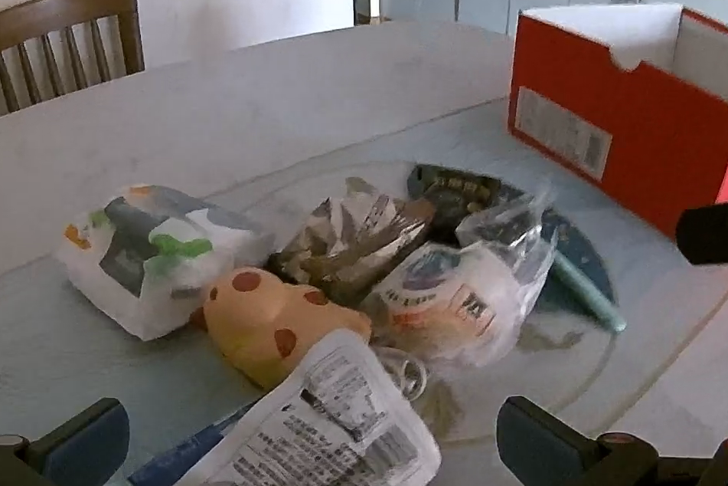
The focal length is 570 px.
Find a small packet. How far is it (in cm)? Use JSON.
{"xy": [148, 258], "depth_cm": 27.7}
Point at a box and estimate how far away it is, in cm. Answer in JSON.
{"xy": [657, 103], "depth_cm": 33.4}
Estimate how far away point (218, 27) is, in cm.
133.5
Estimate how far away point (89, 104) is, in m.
0.546
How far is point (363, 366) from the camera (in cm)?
22.8
